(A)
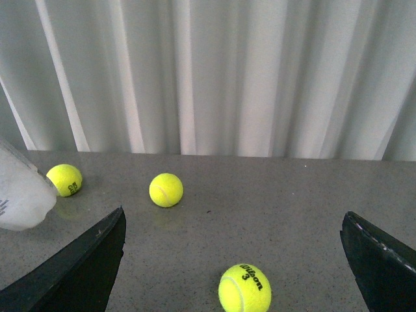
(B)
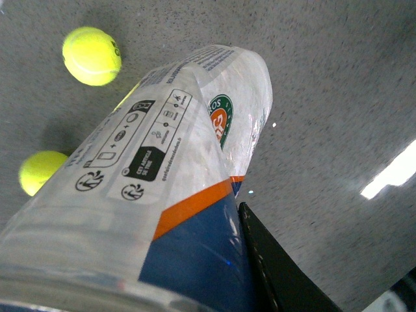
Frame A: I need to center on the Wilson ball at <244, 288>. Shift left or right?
Right
